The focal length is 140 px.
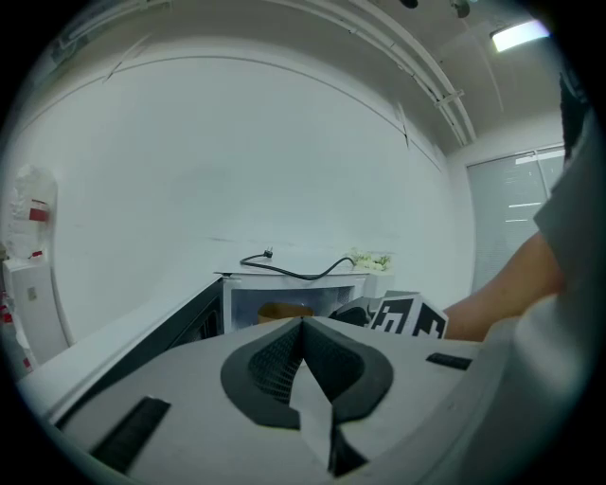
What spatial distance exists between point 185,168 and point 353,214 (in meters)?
0.832

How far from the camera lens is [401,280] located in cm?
93.4

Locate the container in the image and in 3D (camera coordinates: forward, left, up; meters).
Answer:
[283,311], at (0.481, 0.073, -0.246)

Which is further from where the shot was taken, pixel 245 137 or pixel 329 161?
pixel 329 161

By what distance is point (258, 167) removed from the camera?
0.564 m

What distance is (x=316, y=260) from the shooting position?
661mm

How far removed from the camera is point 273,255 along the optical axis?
58.5 cm

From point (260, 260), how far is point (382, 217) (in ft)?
2.534

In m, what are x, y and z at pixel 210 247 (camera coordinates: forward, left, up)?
(0.493, 0.360, -0.019)

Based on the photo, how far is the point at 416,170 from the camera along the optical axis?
1.076 m

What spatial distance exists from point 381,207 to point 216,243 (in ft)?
3.049

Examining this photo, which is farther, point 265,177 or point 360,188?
point 360,188

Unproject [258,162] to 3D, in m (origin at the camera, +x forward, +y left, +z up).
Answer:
(0.564, 0.198, 0.353)

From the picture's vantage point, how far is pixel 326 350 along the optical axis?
0.237 ft

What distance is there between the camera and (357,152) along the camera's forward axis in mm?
779

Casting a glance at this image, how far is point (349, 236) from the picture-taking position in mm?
736

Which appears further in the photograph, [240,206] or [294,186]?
[294,186]

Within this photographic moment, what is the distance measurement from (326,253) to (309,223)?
0.548ft
